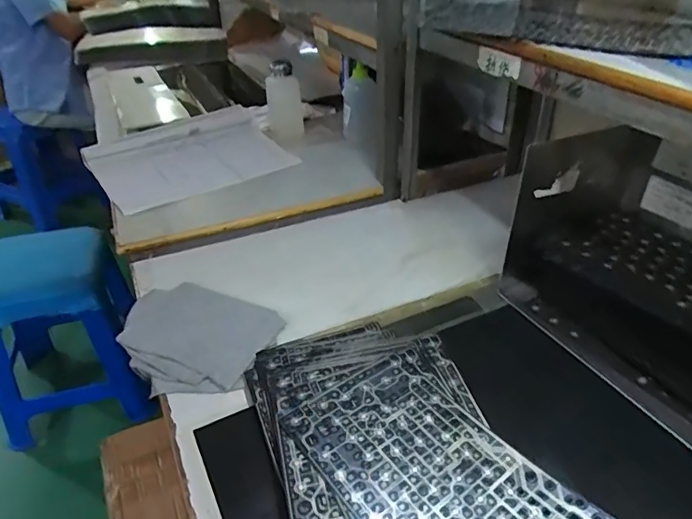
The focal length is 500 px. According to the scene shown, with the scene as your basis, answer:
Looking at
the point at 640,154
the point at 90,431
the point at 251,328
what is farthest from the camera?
the point at 90,431

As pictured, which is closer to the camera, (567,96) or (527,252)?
(567,96)

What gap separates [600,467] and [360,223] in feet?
1.285

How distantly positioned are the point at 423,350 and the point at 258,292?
0.193 metres

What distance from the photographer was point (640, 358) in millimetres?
458

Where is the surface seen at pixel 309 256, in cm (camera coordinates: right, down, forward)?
(-4.3, -0.3, 59.7)

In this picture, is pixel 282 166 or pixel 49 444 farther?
pixel 49 444

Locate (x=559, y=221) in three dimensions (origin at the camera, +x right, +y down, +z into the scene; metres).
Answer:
(0.229, -0.040, 0.536)

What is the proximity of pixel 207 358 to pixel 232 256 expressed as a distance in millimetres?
172

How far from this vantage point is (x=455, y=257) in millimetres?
630

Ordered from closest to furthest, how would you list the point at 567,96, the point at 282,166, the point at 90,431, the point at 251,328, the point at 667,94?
the point at 667,94 → the point at 567,96 → the point at 251,328 → the point at 282,166 → the point at 90,431

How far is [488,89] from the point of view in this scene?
0.894 metres

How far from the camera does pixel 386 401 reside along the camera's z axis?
15.97 inches

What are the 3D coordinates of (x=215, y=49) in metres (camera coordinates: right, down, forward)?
(-0.362, -0.584, 1.392)

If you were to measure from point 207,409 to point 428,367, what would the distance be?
0.194 m

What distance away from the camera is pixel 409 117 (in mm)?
665

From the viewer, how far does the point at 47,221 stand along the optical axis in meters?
1.976

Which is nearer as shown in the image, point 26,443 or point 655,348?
point 655,348

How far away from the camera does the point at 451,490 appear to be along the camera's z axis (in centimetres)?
34.1

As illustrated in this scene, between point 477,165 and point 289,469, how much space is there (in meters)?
0.656

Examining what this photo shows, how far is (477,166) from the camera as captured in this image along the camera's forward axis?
0.868 meters

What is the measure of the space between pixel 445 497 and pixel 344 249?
33.4cm

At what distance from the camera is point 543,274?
1.720 ft
